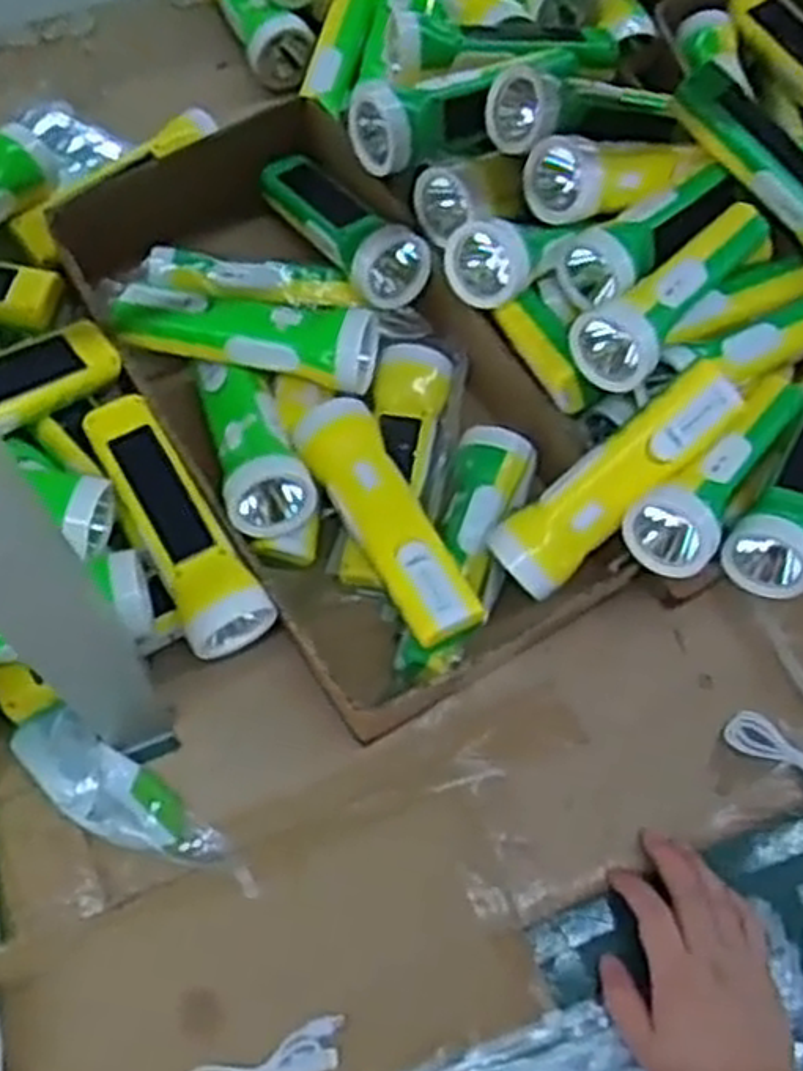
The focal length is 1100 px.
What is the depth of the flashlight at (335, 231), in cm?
79.7
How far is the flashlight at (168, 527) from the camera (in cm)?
68.0
